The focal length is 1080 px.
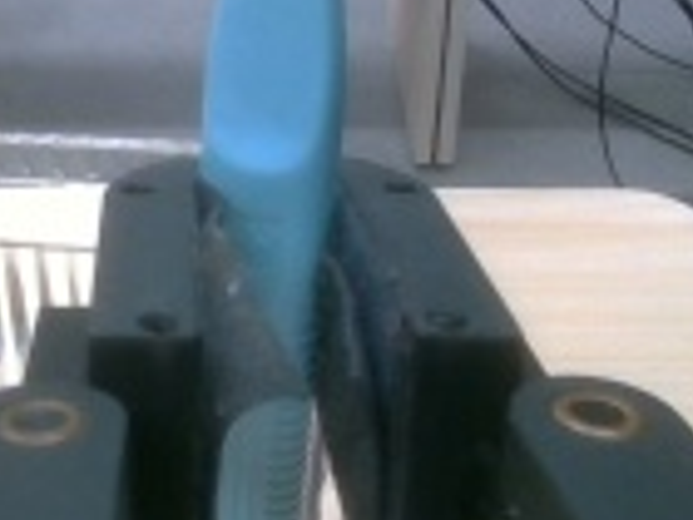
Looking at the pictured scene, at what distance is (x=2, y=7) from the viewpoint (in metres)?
2.22

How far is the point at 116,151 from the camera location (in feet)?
0.61

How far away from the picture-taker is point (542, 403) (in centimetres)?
7.5

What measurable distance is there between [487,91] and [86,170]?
1.79m

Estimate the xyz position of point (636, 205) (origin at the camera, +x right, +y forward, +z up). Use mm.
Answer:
(99, 400, 20)

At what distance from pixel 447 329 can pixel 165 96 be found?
1.87m

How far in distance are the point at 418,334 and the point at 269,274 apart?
22 mm

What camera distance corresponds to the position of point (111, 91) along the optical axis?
1.89 m

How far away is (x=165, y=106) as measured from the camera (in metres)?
1.85

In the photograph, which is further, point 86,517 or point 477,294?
point 477,294

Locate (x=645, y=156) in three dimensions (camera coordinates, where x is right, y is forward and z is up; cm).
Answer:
(45.4, 175.9, 16.5)

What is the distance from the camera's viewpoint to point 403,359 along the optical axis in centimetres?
7.7

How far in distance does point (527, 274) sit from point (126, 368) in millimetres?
298

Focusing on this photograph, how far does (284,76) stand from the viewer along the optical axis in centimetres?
9.1

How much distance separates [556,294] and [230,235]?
0.27 m

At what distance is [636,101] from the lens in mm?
1907

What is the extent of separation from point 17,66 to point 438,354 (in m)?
2.03

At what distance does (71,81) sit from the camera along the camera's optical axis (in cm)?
192.6

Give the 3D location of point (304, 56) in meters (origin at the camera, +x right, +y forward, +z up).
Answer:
(-0.004, 0.090, 0.017)
